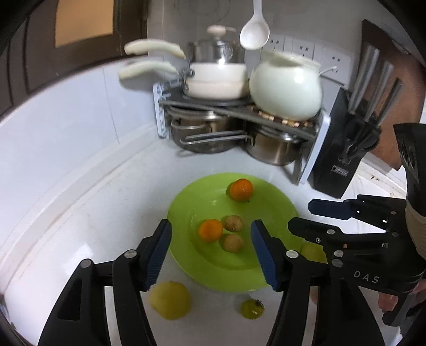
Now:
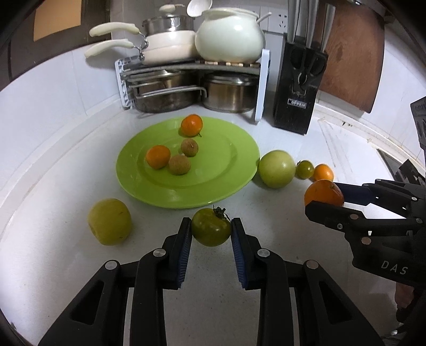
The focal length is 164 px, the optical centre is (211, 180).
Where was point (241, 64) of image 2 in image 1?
[297, 124]
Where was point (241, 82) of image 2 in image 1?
[290, 138]
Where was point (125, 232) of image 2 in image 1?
[185, 309]
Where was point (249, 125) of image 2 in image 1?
[291, 185]
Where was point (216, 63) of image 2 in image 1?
[271, 118]
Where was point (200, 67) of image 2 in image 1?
[254, 119]
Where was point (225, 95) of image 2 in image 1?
[270, 147]
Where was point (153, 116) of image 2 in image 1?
[194, 157]
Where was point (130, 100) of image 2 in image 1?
[167, 129]
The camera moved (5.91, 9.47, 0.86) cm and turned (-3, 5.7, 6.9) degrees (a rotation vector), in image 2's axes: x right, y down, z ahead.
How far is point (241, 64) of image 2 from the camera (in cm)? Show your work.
Same point in image 1: (297, 124)
Lens distortion: too large to triangulate
Depth by eye ≈ 26.4 cm
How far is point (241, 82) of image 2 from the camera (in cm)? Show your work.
Same point in image 1: (290, 138)
Lens distortion: too large to triangulate
Depth by eye ≈ 31.7 cm
